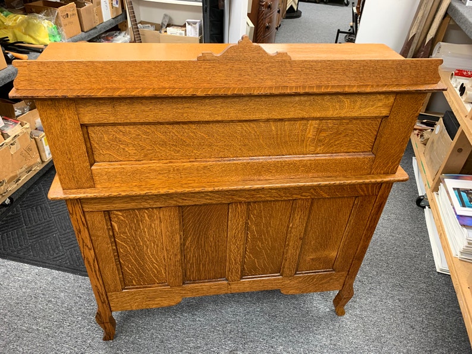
- What depth would a depth sensor at the camera report for the antique oak desk? Report lengths in metres. Number only.
= 1.34
- Looking at this photo, is pixel (x=8, y=236) or pixel (x=125, y=19) farther from where the picture was taken?
= pixel (x=125, y=19)
- At what distance from the camera does the curved wooden foot at (x=106, y=326) appear? Report lengths in metres. Number only.
= 1.69
- Please identify which of pixel (x=216, y=1) and the brown packing box at (x=163, y=36) is nearest the camera.
= pixel (x=216, y=1)
- Estimate the camera's range to pixel (x=279, y=221). Report lengths in metres. Number only.
= 1.53
- Give an estimate of the distance between the antique oak desk at (x=225, y=163) and the brown packing box at (x=163, y=36). Report lengths in metres. Number only.
= 1.98
